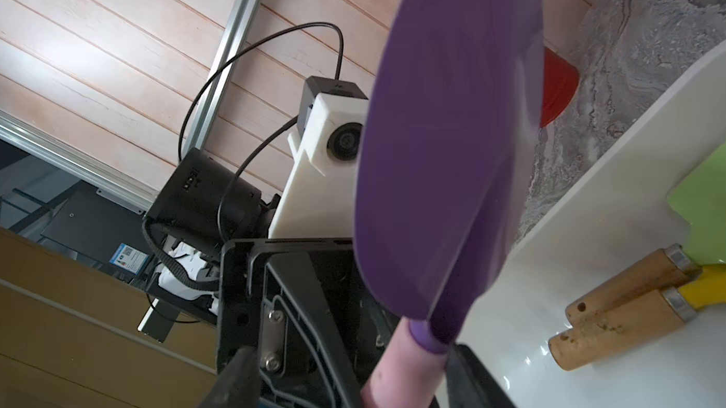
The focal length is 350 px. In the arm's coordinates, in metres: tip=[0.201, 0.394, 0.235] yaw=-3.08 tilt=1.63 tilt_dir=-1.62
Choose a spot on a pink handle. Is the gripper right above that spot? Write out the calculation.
Pink handle: pixel (398, 391)
Going straight down, the gripper lands at: (399, 386)
Gap right in the picture: about -0.003 m
Gap up in the picture: about 0.001 m
Picture right, in the arm's axes = (cos(yaw), sin(yaw)) = (cos(-3.08), sin(-3.08)) = (-0.998, -0.062)
Picture up, in the arm's axes = (-sin(yaw), cos(yaw)) = (0.062, -0.998)
Move = gap right * picture right + gap up * picture up = -0.003 * (-0.998, -0.062) + 0.001 * (0.062, -0.998) = (0.003, -0.001) m
Goal = tip + move = (0.201, 0.394) + (0.003, -0.001) = (0.204, 0.393) m
Distance to move = sqrt(0.003^2 + (-0.001)^2) = 0.003 m
Lined up (within 0.02 m)? 0.003 < 0.02, so yes
